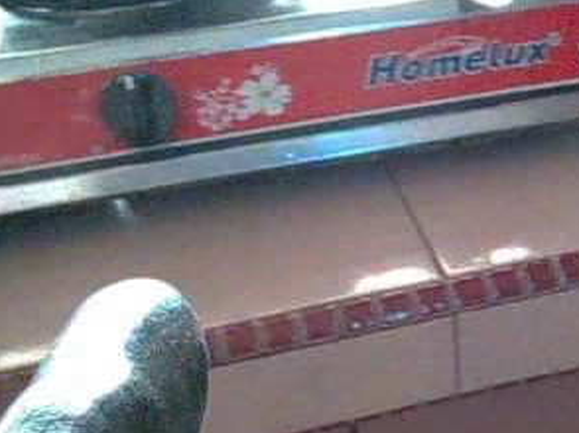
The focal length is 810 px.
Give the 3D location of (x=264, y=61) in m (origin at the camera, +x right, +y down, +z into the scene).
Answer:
(-0.012, -0.082, 0.447)

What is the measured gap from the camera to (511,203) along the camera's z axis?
1.421 ft

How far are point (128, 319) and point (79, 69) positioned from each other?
0.372 metres

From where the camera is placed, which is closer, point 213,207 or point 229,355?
point 229,355

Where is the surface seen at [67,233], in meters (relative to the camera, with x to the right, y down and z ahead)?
(-0.121, 0.010, 0.466)

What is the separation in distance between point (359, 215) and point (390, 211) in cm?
1.8

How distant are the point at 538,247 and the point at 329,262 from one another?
0.108 m

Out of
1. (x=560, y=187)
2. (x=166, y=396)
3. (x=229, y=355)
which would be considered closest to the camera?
(x=166, y=396)

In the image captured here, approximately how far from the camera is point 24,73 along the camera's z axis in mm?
444

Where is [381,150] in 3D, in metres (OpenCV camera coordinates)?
(0.052, -0.037, 0.453)

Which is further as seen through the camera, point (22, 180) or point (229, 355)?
point (22, 180)

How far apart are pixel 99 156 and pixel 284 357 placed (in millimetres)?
153

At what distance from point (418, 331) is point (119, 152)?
7.35 inches

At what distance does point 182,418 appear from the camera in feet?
0.298

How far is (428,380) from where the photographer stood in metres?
0.400

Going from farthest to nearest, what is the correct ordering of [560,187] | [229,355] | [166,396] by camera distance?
[560,187], [229,355], [166,396]

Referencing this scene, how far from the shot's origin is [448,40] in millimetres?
450

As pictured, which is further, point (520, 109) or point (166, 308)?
point (520, 109)

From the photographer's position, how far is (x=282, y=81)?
17.60 inches

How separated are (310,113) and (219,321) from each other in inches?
5.22

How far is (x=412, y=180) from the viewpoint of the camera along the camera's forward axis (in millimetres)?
466

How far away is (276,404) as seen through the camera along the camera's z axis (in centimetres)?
39.3

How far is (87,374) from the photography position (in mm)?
79
